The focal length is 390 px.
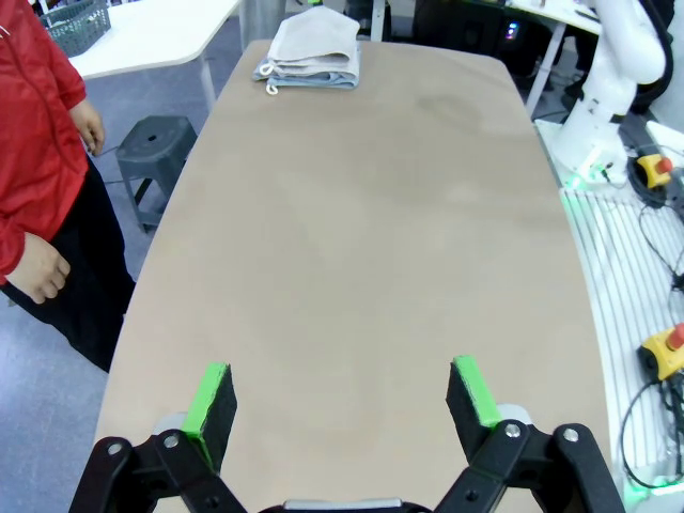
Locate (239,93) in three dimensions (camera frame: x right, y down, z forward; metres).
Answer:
(-0.192, -0.324, 0.674)

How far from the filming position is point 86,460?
1.060m

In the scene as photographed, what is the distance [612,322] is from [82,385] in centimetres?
165.8

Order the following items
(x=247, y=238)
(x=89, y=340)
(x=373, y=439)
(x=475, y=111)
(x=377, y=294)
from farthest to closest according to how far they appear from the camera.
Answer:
(x=89, y=340) → (x=475, y=111) → (x=247, y=238) → (x=377, y=294) → (x=373, y=439)

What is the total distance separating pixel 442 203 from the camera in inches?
20.94

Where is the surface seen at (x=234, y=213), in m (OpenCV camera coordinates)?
(-0.145, -0.069, 0.515)

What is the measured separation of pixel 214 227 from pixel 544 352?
0.452 m

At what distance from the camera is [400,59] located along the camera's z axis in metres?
0.752

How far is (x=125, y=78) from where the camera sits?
2.308 m

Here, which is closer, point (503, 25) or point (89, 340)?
point (89, 340)

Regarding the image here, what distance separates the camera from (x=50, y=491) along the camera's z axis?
0.968m

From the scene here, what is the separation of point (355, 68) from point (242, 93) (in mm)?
220

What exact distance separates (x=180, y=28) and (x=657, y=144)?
55.90 inches

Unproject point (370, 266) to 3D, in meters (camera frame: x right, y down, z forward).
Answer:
(0.036, 0.004, 0.474)

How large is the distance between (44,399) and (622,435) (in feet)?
5.913

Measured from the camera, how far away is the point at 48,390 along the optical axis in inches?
46.34

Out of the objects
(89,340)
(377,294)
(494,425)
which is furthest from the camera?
(89,340)

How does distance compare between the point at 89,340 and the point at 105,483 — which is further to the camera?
the point at 89,340

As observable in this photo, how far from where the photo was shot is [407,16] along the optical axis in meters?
1.786

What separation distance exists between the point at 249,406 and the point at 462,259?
1.026 ft

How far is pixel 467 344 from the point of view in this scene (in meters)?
0.421

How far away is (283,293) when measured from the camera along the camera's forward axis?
45.1cm

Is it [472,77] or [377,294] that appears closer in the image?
[377,294]
